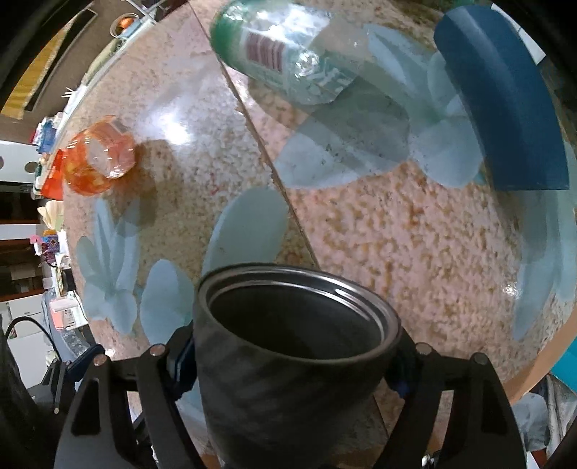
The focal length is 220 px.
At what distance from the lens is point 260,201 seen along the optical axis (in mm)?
128

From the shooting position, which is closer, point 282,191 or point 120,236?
point 282,191

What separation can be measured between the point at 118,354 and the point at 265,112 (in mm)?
290

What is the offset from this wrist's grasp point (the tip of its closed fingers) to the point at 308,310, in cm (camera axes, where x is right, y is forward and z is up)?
(0.8, -2.4, 0.6)

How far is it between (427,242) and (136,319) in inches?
9.41

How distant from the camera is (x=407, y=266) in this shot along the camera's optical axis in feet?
0.368

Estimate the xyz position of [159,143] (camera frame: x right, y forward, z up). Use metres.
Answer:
(-0.108, 0.145, 0.085)

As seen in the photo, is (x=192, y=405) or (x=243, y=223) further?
(x=192, y=405)

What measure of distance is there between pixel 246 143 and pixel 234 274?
0.085 meters

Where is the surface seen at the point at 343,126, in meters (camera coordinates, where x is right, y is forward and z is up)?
(0.031, 0.115, 0.071)

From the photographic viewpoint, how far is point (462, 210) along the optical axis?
10.2 cm

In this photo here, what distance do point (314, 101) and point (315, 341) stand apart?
0.132 meters

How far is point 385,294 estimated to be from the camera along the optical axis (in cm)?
11.6

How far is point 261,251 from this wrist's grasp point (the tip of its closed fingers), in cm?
3.8

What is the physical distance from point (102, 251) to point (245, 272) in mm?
192

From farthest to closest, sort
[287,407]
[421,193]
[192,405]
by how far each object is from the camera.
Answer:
[192,405] → [421,193] → [287,407]

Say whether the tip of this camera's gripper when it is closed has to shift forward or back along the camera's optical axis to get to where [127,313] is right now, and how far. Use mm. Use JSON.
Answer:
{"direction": "forward", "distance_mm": 36}

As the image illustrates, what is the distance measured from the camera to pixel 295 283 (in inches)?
4.15

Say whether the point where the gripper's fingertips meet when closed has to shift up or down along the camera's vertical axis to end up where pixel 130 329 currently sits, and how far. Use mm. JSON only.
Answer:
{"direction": "down", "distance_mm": 47}

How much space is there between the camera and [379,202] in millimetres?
114

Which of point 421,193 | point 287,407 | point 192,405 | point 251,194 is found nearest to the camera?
point 287,407

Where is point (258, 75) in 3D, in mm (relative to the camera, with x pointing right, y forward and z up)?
(-18, 93, 93)

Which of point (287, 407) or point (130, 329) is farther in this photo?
point (130, 329)

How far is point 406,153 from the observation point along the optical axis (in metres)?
0.108

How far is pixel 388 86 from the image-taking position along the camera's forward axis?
10.5cm

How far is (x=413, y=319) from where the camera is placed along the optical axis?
0.369ft

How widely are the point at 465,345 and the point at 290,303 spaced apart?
0.411ft
